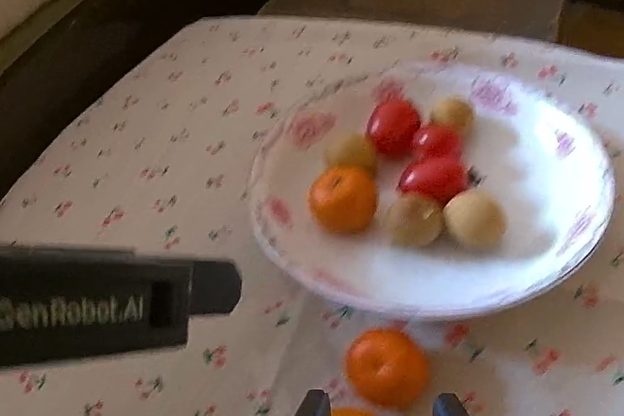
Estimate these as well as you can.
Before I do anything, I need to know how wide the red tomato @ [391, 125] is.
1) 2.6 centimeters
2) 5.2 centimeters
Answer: 1
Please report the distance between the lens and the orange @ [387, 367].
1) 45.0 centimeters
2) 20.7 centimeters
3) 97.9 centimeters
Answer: 2
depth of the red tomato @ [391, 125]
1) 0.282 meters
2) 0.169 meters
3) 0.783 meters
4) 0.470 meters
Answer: 1
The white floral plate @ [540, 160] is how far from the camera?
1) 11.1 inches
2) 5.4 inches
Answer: 1
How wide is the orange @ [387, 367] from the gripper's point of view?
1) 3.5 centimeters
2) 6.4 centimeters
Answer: 1
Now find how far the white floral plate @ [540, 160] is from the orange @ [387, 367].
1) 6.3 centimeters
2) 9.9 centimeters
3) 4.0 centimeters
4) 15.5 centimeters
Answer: 4
